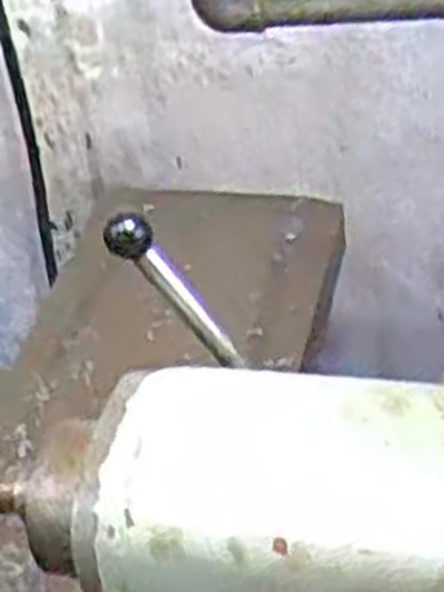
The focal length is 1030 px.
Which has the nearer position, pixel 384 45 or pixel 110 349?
pixel 110 349

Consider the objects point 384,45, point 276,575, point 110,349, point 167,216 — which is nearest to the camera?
point 276,575

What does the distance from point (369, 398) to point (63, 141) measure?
78.7cm

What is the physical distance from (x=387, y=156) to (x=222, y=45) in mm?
208

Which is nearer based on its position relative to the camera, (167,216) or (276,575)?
(276,575)

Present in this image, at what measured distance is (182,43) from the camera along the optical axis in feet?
3.489

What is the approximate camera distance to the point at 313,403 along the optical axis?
1.519ft

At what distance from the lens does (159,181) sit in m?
1.181

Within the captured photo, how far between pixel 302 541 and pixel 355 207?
0.767 metres

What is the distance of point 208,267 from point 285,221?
0.078 meters

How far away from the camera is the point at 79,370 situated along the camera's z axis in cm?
75.7

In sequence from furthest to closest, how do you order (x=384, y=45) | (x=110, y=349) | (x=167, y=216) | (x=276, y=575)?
(x=384, y=45) > (x=167, y=216) > (x=110, y=349) > (x=276, y=575)

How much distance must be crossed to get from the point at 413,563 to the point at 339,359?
82.6 cm

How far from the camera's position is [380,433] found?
44.3 centimetres

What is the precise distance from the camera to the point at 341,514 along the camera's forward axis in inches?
16.59

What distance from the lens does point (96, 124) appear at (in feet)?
3.798

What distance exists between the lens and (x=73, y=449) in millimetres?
490

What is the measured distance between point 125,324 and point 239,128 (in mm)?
399

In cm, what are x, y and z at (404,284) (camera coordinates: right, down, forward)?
(21.1, -1.4, 118.3)

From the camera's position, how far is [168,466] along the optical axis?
45.2 centimetres

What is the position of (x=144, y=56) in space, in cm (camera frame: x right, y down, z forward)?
(-7.6, -23.9, 108.9)

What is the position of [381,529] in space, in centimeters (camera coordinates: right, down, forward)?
(6.5, 9.5, 41.0)
